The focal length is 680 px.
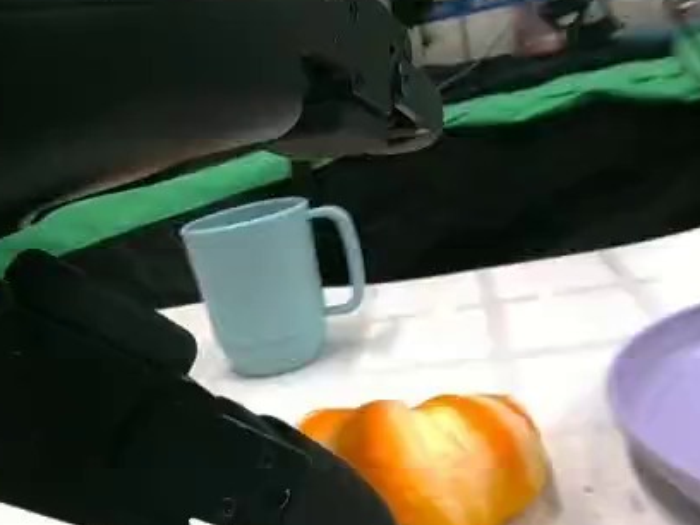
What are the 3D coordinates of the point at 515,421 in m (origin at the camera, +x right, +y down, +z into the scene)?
(0.060, 0.058, 0.247)

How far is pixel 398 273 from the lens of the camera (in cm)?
78.3

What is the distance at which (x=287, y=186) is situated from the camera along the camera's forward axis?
71.5 cm

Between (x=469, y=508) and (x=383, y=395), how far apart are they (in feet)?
0.474

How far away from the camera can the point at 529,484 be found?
236mm

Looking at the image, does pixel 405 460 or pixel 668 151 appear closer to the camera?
pixel 405 460

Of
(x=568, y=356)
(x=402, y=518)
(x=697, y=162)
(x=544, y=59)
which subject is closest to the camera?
(x=402, y=518)

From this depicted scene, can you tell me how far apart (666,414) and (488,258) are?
510 millimetres

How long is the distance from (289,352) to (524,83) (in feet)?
2.573

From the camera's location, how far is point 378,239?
778 millimetres

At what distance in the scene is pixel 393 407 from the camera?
9.29 inches

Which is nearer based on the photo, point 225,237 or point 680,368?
point 680,368

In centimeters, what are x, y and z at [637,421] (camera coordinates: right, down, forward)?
(11.0, 6.1, 26.1)

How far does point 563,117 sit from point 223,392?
20.50 inches

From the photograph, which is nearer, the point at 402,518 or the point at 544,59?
the point at 402,518

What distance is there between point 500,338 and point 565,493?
0.161m

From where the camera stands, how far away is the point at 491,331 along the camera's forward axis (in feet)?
1.375

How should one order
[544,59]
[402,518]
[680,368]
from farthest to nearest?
[544,59] → [680,368] → [402,518]

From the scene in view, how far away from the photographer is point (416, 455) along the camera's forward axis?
0.220m

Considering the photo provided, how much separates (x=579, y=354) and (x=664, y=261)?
159mm

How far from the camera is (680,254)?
487 millimetres

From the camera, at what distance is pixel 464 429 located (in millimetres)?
236

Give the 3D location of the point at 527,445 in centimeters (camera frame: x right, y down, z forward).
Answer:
(6.3, 6.6, 24.2)
